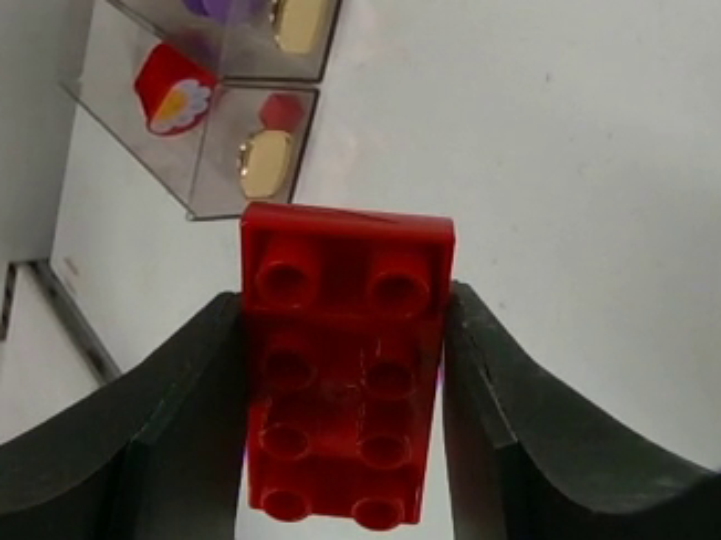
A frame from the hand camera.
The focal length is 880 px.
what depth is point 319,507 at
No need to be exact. 0.16 metres
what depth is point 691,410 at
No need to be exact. 0.33 metres
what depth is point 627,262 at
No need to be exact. 0.34 metres
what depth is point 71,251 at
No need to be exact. 0.77 metres
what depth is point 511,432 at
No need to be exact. 0.09 metres
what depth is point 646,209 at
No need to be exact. 0.33 metres
